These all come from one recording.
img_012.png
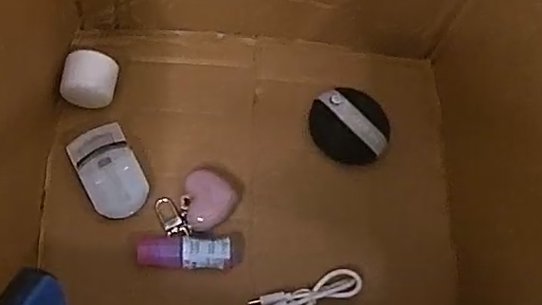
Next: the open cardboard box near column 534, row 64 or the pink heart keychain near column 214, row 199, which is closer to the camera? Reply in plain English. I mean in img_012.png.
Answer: Pretty sure it's the open cardboard box.
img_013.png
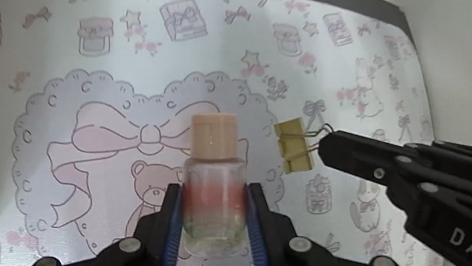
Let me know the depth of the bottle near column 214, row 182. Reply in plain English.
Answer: 11.7 centimeters, roughly.
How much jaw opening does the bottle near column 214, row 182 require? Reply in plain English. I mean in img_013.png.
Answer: Looks like 2.8 centimeters.
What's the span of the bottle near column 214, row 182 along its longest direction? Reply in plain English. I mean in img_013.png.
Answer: Around 5.9 centimeters, longest side.
